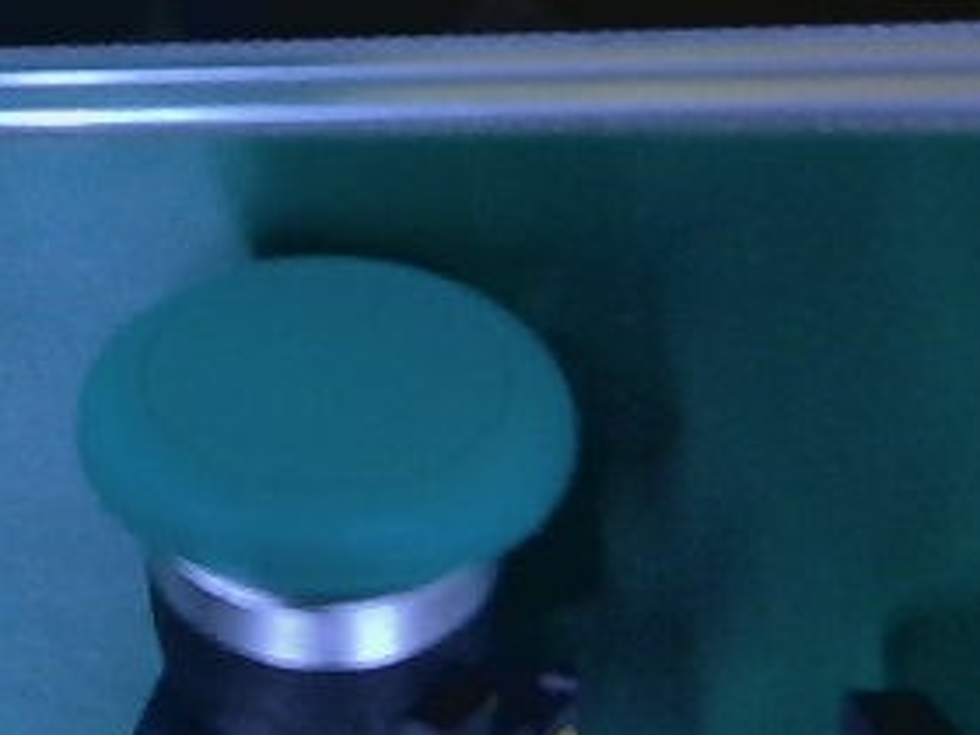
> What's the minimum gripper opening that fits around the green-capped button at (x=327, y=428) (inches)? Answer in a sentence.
The breadth of the green-capped button at (x=327, y=428) is about 1.6 inches.
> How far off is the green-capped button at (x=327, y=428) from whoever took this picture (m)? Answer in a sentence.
The distance between the lens and the green-capped button at (x=327, y=428) is 0.133 meters.
